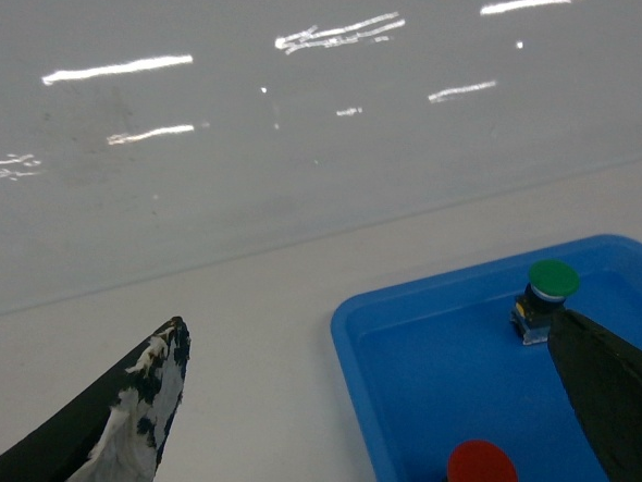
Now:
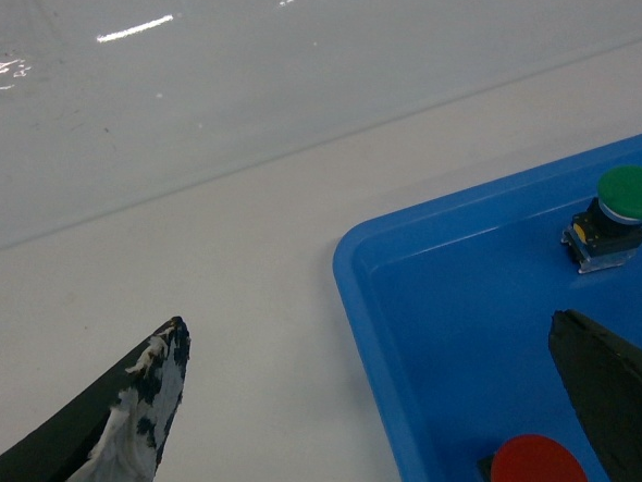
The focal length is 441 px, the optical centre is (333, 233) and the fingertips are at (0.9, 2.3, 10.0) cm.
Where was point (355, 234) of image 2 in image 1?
[349, 304]
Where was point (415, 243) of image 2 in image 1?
[396, 315]
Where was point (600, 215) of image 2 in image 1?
[533, 296]
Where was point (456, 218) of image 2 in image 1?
[429, 296]
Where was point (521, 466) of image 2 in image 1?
[469, 463]
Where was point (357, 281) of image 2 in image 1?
[350, 342]
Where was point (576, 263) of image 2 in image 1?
[521, 337]
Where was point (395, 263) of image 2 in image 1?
[380, 330]
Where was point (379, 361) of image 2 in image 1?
[366, 400]
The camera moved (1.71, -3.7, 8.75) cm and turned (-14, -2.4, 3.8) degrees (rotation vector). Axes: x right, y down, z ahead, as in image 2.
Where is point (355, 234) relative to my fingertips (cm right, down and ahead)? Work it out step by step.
In image 1: (349, 304)
Lens distortion: small
Corrected for the turn = (349, 304) rotated by (14, 2.4, -3.8) degrees = (368, 194)
Parallax in y = 194 - 234 = -40 px
Pixels from centre = 194 - 233 = -39 px
Depth = (focal length × move down - pixels from centre × move ahead) / parallax = (441 × (-3.7) - (-39) × 8.75) / (-40) = (-1631.7 - (-341.25)) / (-40) = -1290.45 / (-40) = 32.3 cm
Right of the camera = (x - centre x) × depth / focal length = (355 - 333) × 32.3 / 441 = 1.6 cm
Down from the camera = (y - centre y) × depth / focal length = (234 - 233) × 32.3 / 441 = 0.1 cm
Offset = (right, down, depth) - fingertips = (1.6, 0.1, 32.3) - (0.9, 2.3, 10.0) = (0.7, -2.2, 22.3) cm
Between the fingers? no
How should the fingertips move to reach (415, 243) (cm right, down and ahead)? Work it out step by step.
In image 1: (396, 315)
Lens distortion: small
Corrected for the turn = (396, 315) rotated by (14, 2.4, -3.8) degrees = (416, 202)
Parallax in y = 202 - 243 = -41 px
Pixels from centre = 202 - 233 = -31 px
Depth = (focal length × move down - pixels from centre × move ahead) / parallax = (441 × (-3.7) - (-31) × 8.75) / (-41) = (-1631.7 - (-271.25)) / (-41) = -1360.45 / (-41) = 33.2 cm
Right of the camera = (x - centre x) × depth / focal length = (415 - 333) × 33.2 / 441 = 6.2 cm
Down from the camera = (y - centre y) × depth / focal length = (243 - 233) × 33.2 / 441 = 0.8 cm
Offset = (right, down, depth) - fingertips = (6.2, 0.8, 33.2) - (0.9, 2.3, 10.0) = (5.3, -1.5, 23.2) cm
Between the fingers? no
